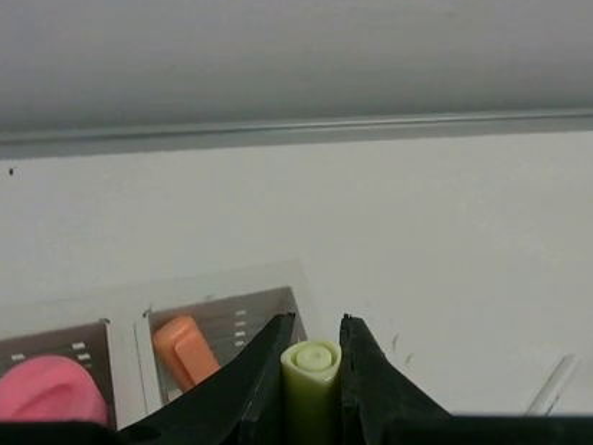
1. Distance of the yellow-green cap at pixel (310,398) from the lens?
10.7 centimeters
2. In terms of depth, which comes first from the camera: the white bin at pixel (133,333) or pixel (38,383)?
pixel (38,383)
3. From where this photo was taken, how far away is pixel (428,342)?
43.1 centimeters
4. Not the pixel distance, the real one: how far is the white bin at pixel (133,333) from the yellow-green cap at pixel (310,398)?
18.6 centimeters
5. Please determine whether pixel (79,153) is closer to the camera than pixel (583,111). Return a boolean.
true
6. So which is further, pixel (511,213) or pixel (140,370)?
pixel (511,213)
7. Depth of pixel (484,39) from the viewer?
58.1 centimeters
